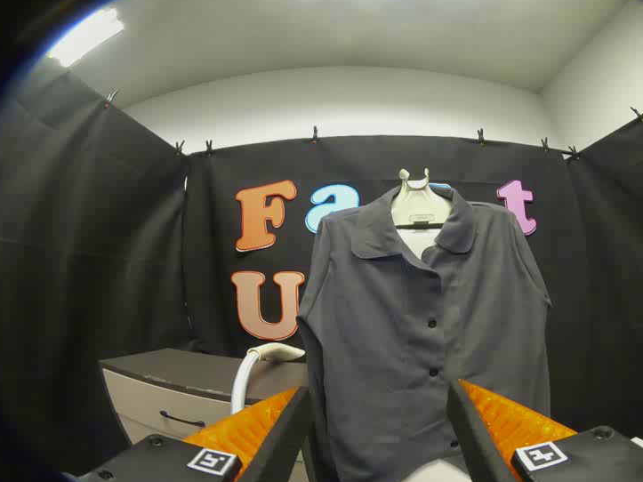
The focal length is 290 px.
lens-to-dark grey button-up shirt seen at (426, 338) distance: 43.9 cm
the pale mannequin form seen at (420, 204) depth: 56.1 cm
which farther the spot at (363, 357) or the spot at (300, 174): The spot at (300, 174)
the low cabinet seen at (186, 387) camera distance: 48.1 cm
